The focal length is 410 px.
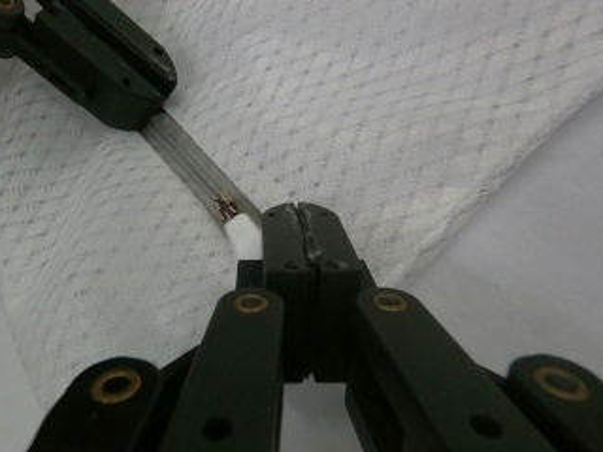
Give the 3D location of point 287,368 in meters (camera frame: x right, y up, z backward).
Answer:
(-0.003, -0.028, -0.079)

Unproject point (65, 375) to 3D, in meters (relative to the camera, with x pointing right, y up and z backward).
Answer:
(-0.074, -0.047, -0.122)

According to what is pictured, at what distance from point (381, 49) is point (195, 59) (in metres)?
0.07

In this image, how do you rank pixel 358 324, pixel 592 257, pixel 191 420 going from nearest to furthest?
pixel 191 420 → pixel 358 324 → pixel 592 257

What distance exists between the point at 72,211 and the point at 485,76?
14.6 cm

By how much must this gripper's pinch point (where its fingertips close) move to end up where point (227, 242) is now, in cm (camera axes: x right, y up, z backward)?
(-2.2, 0.4, -0.5)

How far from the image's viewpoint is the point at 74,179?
15.0cm

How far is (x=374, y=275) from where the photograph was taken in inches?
4.41

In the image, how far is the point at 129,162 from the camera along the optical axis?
5.68 inches

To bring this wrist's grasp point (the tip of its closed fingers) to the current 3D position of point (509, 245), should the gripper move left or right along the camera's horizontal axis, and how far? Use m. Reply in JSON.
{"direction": "right", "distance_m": 0.053}

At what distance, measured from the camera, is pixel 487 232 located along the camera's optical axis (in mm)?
111

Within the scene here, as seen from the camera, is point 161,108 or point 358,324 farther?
point 161,108

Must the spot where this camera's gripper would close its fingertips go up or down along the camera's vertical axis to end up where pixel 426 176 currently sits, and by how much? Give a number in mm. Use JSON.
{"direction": "up", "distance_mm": 23}

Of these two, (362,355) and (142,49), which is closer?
(362,355)

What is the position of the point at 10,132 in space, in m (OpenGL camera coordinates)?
(-0.119, 0.038, -0.157)

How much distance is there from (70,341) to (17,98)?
4.19 inches

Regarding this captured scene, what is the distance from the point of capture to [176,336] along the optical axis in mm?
109

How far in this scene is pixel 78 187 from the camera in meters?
0.15

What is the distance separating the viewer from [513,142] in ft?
0.38

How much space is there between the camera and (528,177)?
11.4cm

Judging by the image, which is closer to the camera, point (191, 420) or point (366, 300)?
point (191, 420)

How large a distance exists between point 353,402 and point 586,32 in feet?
0.41

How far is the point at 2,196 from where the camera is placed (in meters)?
0.15

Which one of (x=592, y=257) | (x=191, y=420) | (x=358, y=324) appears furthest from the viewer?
(x=592, y=257)

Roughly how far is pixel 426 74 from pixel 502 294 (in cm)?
7.0

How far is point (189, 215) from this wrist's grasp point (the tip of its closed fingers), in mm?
43
